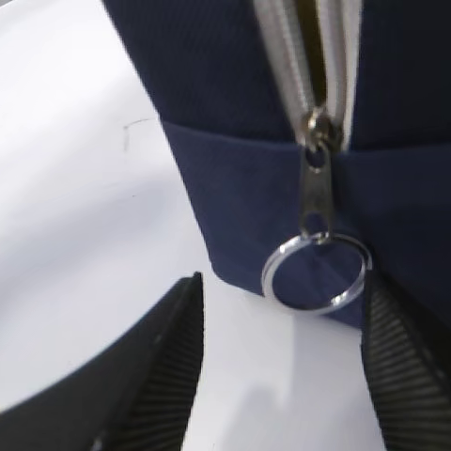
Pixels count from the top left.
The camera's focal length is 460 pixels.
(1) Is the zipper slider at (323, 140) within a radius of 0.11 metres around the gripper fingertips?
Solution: yes
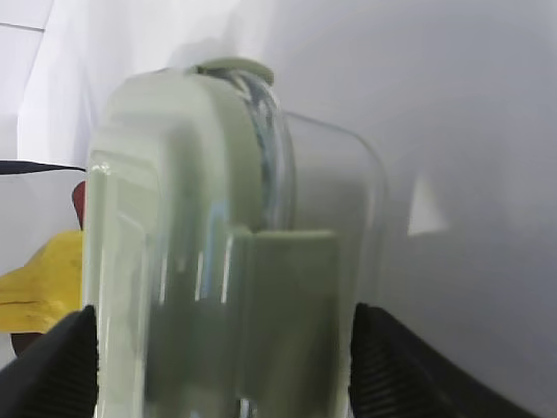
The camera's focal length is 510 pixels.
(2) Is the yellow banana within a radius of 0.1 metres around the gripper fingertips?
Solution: no
